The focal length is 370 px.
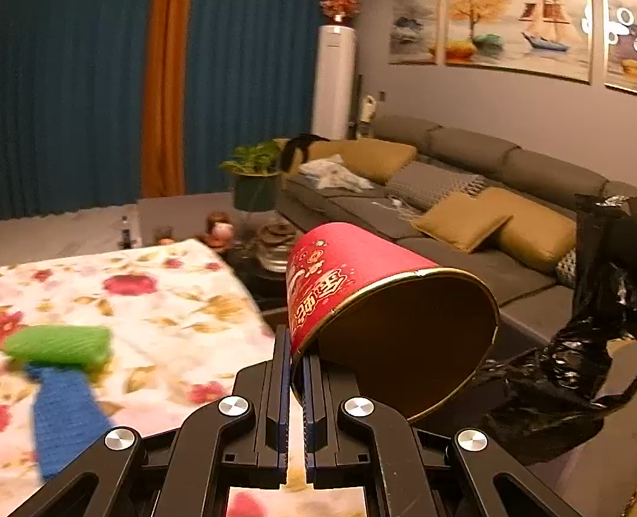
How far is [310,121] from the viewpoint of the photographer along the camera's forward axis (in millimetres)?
3411

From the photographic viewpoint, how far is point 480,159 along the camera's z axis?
205.3 cm

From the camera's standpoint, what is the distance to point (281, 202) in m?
2.842

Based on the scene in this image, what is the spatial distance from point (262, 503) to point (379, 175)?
8.211 ft

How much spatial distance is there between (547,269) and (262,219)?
1.313 metres

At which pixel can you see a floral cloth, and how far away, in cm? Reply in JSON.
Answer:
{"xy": [158, 309], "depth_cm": 40.8}

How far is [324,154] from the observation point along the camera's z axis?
282.0 cm

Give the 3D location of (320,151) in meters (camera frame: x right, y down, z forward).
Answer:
(0.022, -0.852, 2.833)

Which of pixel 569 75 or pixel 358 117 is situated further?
pixel 358 117

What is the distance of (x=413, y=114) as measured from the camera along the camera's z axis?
278.0cm

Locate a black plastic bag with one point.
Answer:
[570, 375]

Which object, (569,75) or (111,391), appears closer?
(111,391)

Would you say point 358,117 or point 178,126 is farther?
point 358,117

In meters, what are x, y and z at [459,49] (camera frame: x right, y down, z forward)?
(1.061, -1.514, 2.203)

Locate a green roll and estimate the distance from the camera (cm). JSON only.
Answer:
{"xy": [59, 345], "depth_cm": 27.8}

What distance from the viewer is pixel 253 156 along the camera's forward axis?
4.690 feet

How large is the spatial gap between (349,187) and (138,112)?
1.890 m

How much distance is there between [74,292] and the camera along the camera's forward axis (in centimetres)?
40.7

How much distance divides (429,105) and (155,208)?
215.5 centimetres

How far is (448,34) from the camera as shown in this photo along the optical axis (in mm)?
2251

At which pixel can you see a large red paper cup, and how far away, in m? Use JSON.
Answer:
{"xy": [379, 309], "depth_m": 0.151}
